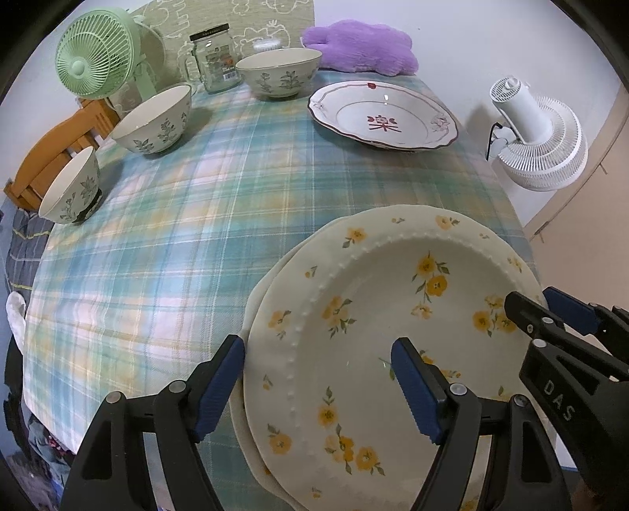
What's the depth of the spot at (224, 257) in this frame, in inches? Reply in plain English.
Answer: Measured from the camera, the spot at (224, 257) is 7.1 inches away.
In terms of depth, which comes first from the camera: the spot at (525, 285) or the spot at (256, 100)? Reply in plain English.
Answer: Between the spot at (525, 285) and the spot at (256, 100), the one closer to the camera is the spot at (525, 285).
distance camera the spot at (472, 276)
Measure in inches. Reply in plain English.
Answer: From the look of it, the spot at (472, 276) is 5.2 inches from the camera.
